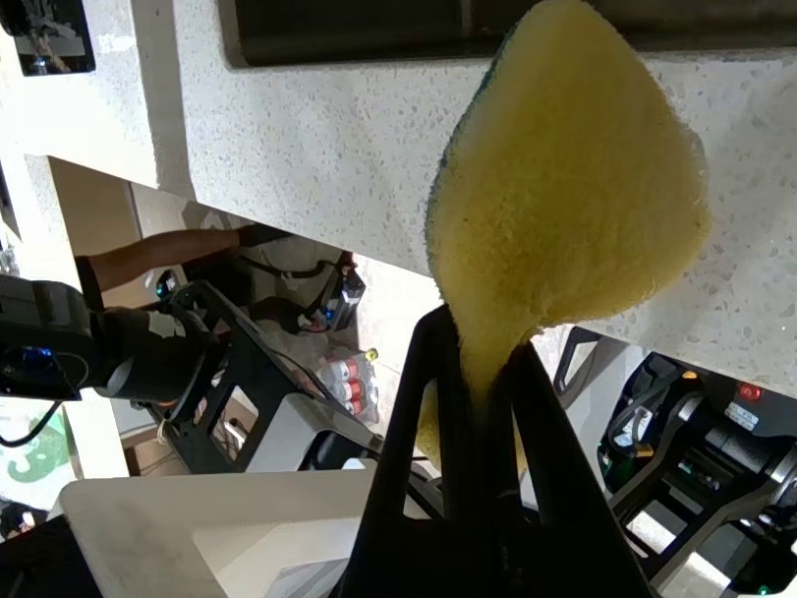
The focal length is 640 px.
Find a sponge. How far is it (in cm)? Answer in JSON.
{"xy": [562, 188], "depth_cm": 10.6}
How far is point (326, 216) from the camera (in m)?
0.376
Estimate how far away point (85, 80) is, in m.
0.656
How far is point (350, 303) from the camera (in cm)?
187.5
